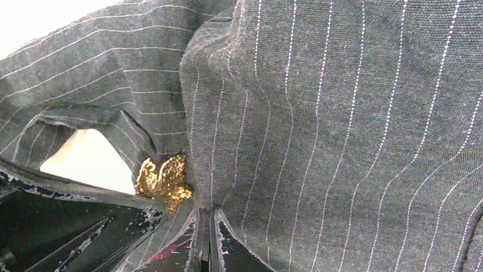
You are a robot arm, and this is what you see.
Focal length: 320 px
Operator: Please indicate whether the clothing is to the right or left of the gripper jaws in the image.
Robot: Right
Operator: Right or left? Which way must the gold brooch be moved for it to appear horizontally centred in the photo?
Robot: Right
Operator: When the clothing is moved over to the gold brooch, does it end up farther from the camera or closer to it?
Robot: Farther
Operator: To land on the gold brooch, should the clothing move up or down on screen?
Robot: Down
